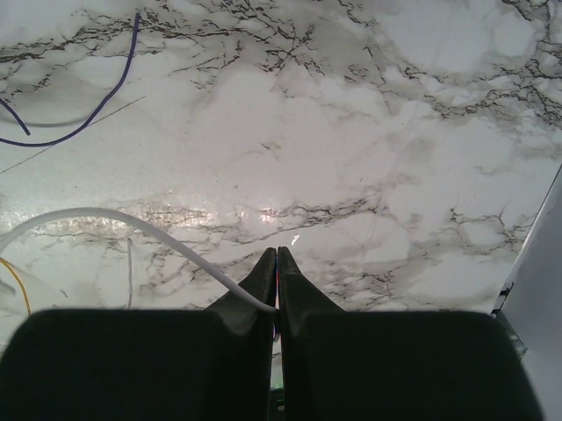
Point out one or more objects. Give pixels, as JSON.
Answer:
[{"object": "curved white zip tie", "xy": [131, 219]}, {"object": "purple wire", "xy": [115, 88]}]

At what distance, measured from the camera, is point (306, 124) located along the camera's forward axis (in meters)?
0.228

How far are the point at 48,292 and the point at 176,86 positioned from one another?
17.9 centimetres

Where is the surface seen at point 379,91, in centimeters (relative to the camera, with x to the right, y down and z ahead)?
(6.4, -8.0, 22.7)

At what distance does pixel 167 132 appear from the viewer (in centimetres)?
21.3

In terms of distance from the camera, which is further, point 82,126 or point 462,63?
point 462,63

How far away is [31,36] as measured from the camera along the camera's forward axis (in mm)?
176

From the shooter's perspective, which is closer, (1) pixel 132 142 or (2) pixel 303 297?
(2) pixel 303 297

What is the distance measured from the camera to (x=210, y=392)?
0.032 meters

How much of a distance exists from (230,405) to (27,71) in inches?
8.45

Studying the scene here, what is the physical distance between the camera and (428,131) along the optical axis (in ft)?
0.818

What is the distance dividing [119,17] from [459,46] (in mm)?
206

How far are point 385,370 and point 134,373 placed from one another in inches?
0.86

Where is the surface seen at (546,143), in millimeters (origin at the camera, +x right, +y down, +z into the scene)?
(214, -56, 276)

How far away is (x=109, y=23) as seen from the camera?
0.589ft

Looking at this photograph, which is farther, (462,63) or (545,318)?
(545,318)

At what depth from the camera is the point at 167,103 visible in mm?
205

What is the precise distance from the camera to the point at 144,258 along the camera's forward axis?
0.830ft
